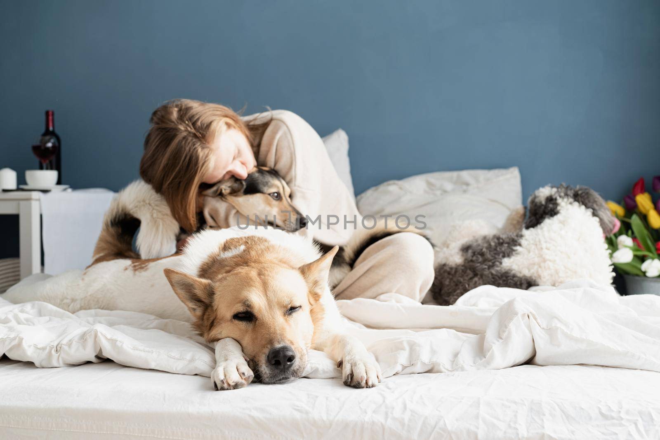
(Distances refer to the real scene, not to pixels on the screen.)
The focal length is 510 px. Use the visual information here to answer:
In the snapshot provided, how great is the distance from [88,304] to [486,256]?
145 cm

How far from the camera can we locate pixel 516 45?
279 centimetres

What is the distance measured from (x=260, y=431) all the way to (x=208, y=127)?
4.05 ft

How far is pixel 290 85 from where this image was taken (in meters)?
2.99

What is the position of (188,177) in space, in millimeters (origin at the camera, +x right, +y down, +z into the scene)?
(-504, -152, 1803)

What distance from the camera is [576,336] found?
1.11 metres

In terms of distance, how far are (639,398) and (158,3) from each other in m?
3.12

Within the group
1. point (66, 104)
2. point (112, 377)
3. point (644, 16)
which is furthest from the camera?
point (66, 104)

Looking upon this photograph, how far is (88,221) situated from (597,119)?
285 cm

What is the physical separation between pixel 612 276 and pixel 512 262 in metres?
0.41

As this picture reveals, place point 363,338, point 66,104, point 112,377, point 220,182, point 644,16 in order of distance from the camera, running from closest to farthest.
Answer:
1. point 112,377
2. point 363,338
3. point 220,182
4. point 644,16
5. point 66,104

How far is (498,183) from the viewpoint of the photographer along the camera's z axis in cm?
261

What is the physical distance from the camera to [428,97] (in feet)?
9.46

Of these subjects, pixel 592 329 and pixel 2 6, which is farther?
pixel 2 6

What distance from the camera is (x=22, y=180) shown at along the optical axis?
3.20 m

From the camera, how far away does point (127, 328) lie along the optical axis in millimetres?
1273

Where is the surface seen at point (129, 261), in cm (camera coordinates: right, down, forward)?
(-65, 14, 164)

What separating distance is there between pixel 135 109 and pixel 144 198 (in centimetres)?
154

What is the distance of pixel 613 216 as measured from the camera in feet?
7.44

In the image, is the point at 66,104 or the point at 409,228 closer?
the point at 409,228

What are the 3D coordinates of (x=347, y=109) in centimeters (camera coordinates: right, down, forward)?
(10, -65, 296)

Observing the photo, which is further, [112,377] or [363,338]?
[363,338]

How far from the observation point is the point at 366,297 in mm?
1787
